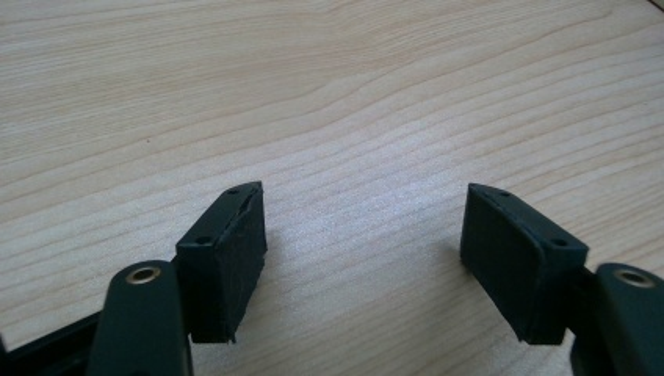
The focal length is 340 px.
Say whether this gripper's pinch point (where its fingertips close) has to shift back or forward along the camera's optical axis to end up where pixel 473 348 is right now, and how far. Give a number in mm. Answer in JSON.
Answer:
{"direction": "back", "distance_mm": 19}

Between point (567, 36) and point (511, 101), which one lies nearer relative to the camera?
point (511, 101)

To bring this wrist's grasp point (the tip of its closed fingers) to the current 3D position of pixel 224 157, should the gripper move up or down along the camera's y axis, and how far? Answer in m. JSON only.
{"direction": "up", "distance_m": 0.019}

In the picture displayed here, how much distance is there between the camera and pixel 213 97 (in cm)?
14.0

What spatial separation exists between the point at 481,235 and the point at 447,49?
108mm

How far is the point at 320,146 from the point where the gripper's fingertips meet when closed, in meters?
0.03

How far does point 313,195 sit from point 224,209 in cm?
4.6

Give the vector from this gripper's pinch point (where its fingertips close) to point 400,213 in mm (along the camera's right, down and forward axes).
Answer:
(13, 1, 2)

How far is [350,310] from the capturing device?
100mm

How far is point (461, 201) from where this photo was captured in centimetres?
11.8

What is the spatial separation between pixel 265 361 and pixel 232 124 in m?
0.09

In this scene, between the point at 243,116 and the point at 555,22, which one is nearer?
the point at 243,116

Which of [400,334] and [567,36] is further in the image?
[567,36]

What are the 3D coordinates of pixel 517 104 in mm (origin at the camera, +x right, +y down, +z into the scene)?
(78, -35, 142)

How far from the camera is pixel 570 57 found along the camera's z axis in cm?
15.7

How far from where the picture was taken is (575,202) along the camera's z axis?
0.387 feet

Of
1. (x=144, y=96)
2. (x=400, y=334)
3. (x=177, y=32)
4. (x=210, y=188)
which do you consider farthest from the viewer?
(x=177, y=32)

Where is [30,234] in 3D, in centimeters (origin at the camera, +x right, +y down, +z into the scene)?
(-9.8, 1.5, 10.9)

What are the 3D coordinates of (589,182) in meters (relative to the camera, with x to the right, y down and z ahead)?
(0.093, -0.002, 0.122)

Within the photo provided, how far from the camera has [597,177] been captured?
12.3 centimetres

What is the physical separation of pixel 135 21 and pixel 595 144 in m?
0.21

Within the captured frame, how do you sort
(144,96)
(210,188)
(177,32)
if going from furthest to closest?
(177,32) > (144,96) > (210,188)

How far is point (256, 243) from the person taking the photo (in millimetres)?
85

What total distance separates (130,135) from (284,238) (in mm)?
74

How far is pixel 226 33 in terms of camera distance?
0.527 feet

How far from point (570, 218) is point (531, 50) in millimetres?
88

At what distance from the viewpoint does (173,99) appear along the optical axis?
0.14 metres
